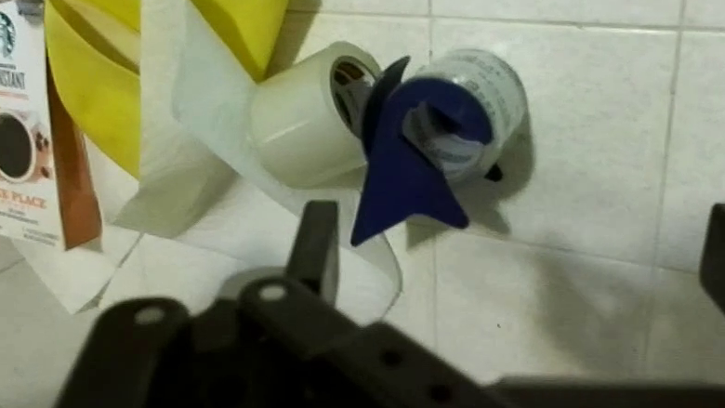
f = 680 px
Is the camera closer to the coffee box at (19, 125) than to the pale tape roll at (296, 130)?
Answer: Nope.
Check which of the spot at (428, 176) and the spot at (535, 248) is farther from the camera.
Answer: spot at (535, 248)
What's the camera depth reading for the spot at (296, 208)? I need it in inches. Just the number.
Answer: 13.2
